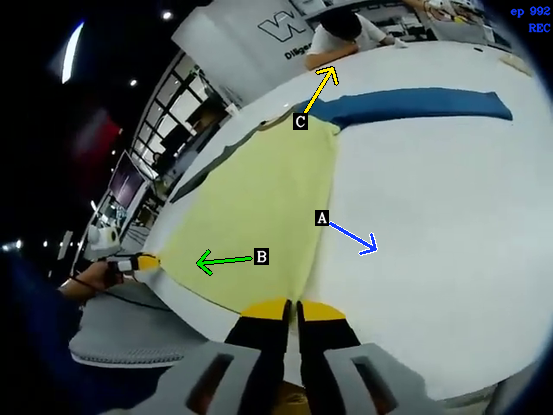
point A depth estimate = 4.9 inches
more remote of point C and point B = point C
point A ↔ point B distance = 9.4 inches
